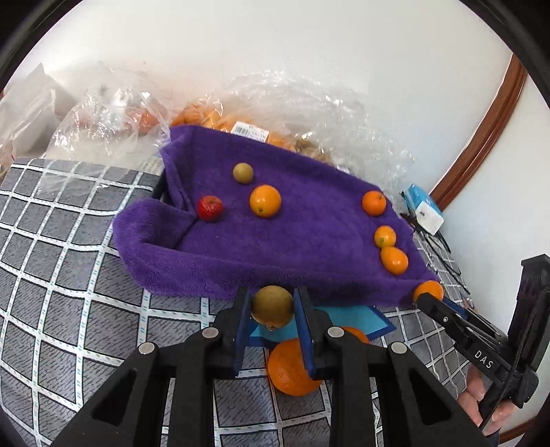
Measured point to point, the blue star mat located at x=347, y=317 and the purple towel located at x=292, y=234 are 99 mm apart.
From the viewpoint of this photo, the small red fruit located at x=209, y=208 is 173 mm away.
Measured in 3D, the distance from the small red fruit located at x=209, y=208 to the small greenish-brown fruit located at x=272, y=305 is 101 mm.
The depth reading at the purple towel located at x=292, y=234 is 215 mm.
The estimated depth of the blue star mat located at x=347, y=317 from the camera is 175 mm.
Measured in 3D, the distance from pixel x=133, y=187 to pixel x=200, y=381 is 190 mm.
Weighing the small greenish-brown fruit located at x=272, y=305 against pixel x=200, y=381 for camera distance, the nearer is pixel x=200, y=381.
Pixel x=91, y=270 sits 110 mm from the camera.
